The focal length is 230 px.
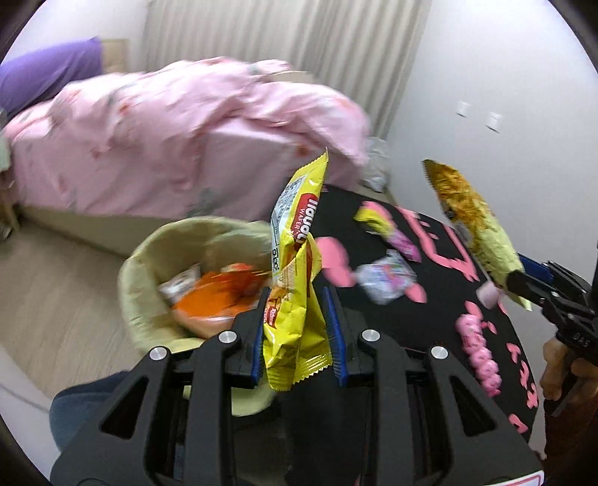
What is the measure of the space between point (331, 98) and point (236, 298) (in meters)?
0.450

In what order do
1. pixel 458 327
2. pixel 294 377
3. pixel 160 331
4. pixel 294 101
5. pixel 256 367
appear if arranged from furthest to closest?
pixel 294 101 → pixel 458 327 → pixel 160 331 → pixel 294 377 → pixel 256 367

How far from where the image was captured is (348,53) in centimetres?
157.2

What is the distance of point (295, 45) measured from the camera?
155.7 cm

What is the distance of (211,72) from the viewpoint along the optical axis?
0.440 metres

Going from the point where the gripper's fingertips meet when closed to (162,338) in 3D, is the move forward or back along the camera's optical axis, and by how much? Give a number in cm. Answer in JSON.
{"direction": "forward", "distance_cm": 5.7}

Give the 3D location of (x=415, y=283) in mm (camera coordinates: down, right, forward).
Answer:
(72, 193, 333)

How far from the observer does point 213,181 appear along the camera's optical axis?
0.530 m

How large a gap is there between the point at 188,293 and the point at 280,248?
0.265m

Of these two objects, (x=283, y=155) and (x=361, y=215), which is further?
(x=283, y=155)

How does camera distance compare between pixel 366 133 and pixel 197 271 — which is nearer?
pixel 197 271

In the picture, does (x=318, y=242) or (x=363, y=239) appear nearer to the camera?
(x=318, y=242)

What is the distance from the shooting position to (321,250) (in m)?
0.311

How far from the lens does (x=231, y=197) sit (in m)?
0.560

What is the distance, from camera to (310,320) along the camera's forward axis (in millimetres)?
102

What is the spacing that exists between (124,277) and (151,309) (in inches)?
2.02

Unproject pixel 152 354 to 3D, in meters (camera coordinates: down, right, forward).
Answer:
(0.040, -0.050, 0.061)

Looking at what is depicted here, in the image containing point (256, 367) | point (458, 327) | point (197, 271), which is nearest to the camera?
point (256, 367)

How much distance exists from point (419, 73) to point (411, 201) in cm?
121.4

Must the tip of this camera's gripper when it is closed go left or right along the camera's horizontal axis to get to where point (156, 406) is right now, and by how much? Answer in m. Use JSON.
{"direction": "left", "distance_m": 0.039}

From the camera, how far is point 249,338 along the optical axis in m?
0.079

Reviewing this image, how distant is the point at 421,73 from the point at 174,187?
2.081m

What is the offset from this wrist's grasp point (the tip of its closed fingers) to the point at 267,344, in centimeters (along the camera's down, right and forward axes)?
(0.9, -1.2, -4.3)

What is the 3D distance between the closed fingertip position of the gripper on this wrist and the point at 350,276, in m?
0.181

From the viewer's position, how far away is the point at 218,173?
20.42 inches

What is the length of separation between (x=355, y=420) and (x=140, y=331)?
0.730ft

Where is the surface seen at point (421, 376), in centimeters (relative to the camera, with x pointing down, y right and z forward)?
(4.8, 4.3, 6.0)
